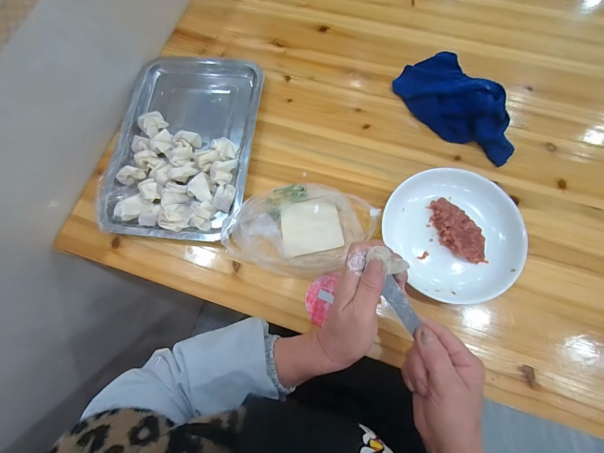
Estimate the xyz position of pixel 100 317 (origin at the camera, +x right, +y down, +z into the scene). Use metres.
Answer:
(-0.380, 0.171, 0.556)

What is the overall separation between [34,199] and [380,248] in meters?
0.445

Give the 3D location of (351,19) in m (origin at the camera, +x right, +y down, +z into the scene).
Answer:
(0.088, -0.370, 0.528)

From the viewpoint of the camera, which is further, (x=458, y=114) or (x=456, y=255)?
(x=458, y=114)

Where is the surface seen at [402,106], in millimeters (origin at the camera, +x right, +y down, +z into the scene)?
(159, -189, 465)

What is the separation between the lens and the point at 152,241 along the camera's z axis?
41.9 cm

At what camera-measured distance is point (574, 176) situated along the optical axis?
428 millimetres

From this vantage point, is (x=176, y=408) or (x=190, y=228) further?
(x=190, y=228)

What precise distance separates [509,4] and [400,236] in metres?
0.490

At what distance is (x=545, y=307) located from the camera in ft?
1.240

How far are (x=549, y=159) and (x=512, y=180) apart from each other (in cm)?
6.5

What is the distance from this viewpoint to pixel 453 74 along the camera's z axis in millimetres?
447

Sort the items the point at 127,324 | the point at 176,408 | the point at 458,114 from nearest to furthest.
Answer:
the point at 176,408
the point at 458,114
the point at 127,324

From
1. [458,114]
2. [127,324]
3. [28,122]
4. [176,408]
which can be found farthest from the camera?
[127,324]

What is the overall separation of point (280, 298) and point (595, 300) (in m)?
0.397

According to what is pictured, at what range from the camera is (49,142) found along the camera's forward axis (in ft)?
1.266

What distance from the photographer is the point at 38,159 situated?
38.0 centimetres

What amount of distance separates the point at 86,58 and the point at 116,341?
1.747 feet

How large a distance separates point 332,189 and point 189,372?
0.885 ft

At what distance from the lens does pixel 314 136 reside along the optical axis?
0.465 metres

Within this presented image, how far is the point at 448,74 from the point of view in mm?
444

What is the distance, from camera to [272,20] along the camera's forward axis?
0.527m

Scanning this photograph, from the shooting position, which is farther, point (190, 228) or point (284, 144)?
point (284, 144)
